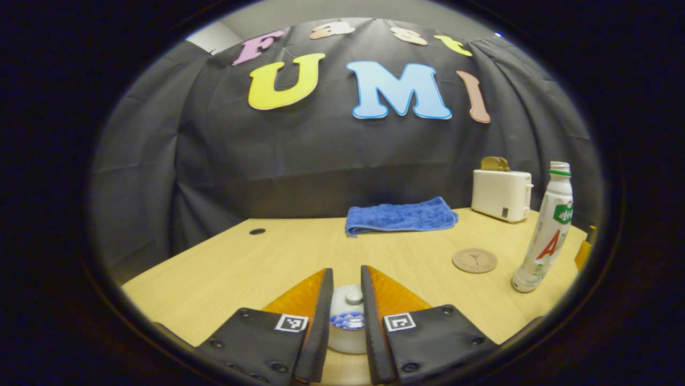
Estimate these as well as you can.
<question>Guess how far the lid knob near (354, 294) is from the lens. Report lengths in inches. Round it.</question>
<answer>The lid knob near (354, 294) sits about 4 in away.</answer>
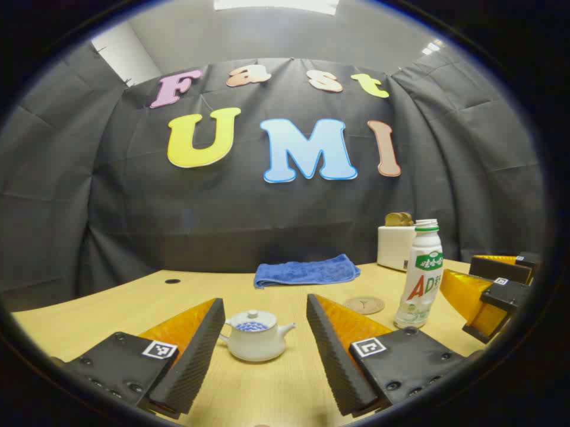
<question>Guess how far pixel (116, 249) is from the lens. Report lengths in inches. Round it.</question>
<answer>Pixel (116, 249) sits about 24 in away.</answer>
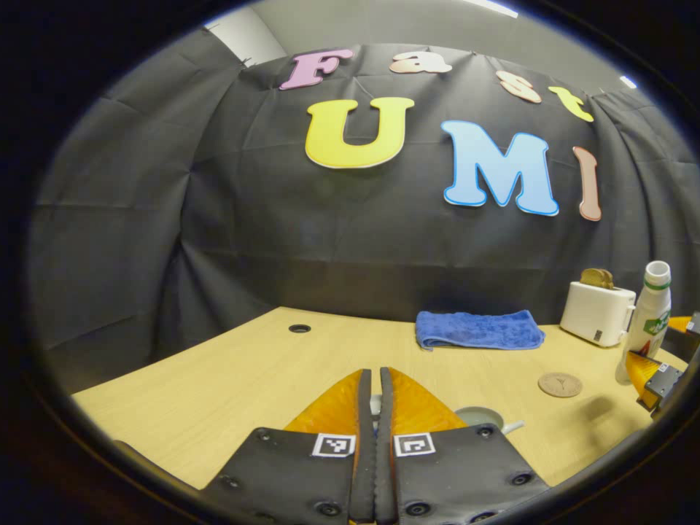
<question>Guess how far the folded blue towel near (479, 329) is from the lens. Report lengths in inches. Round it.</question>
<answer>The folded blue towel near (479, 329) sits about 19 in away.</answer>
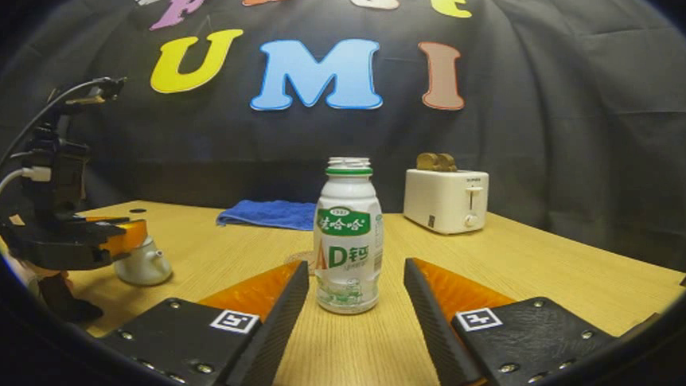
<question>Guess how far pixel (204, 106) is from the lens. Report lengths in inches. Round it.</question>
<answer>Pixel (204, 106) sits about 26 in away.</answer>
